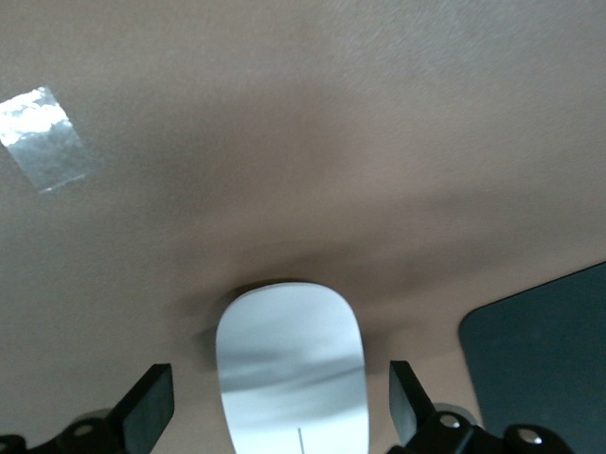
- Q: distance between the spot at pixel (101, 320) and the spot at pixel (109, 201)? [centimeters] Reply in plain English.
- The Euclidean distance from the spot at pixel (101, 320) to the spot at pixel (109, 201) measures 5.4cm.
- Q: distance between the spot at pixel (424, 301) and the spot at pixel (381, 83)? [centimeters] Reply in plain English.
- The Euclidean distance from the spot at pixel (424, 301) to the spot at pixel (381, 83) measures 9.3cm.
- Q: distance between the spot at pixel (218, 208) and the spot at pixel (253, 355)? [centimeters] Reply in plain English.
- The Euclidean distance from the spot at pixel (218, 208) to the spot at pixel (253, 355) measures 6.0cm.
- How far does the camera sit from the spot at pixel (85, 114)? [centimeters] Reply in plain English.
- The spot at pixel (85, 114) is at a depth of 12.5cm.
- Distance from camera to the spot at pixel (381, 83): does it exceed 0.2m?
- No.
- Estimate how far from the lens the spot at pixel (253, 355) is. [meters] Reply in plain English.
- From the lens, the spot at pixel (253, 355) is about 0.147m away.
